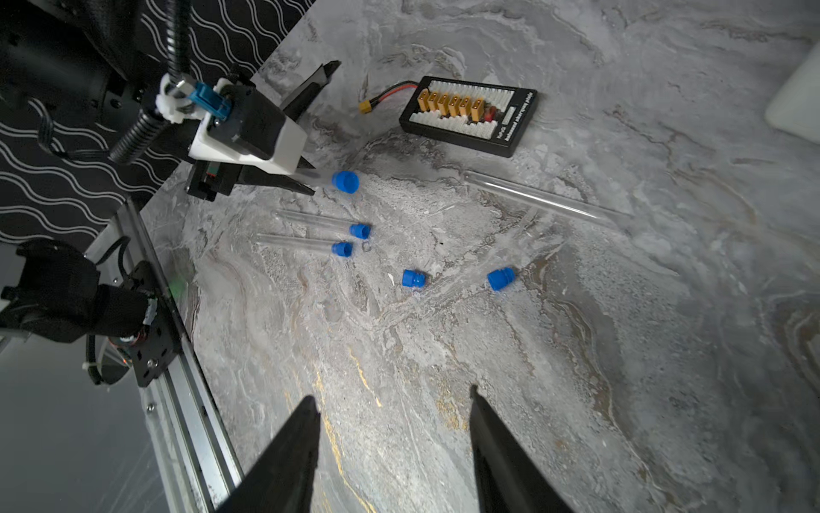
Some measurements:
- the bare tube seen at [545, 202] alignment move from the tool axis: right: 14cm; up: 1cm
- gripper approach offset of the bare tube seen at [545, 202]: 20cm
